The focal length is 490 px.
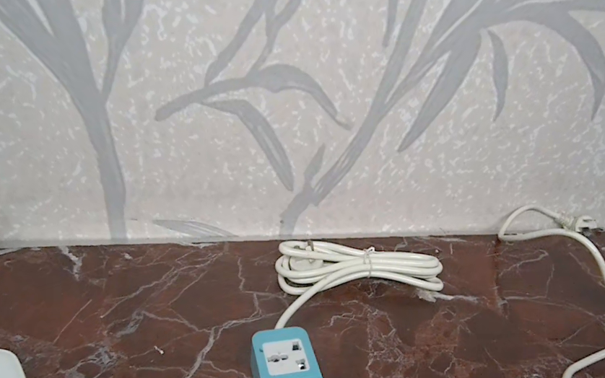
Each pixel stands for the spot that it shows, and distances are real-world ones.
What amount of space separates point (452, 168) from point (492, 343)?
0.228 metres

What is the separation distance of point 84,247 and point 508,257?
49.3cm

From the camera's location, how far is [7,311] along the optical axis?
1.464 ft

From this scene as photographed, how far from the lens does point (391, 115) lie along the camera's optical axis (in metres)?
0.578

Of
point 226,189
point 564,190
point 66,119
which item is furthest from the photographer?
point 564,190

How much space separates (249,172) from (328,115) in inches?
4.32

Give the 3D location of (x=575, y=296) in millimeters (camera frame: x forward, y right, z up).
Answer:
(529, 299, -112)

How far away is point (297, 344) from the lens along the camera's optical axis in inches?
15.68

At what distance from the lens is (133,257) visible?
52.8cm

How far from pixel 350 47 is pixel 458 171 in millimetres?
204

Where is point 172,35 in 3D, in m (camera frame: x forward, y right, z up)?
(0.504, -0.129, 0.138)

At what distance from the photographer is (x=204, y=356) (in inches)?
16.41

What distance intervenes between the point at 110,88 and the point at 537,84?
472mm

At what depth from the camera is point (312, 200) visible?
0.607m

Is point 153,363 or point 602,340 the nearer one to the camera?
point 153,363

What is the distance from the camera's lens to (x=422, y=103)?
57.6cm

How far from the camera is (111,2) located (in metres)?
0.483

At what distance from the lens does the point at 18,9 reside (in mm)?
471

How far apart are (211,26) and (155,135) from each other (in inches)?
4.87

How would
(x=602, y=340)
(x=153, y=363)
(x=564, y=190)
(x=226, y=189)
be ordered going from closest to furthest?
(x=153, y=363), (x=602, y=340), (x=226, y=189), (x=564, y=190)

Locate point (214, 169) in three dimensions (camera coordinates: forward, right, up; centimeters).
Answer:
(57.0, -10.2, 1.8)

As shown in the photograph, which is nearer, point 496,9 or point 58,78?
point 58,78

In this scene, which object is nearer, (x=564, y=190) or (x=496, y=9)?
(x=496, y=9)
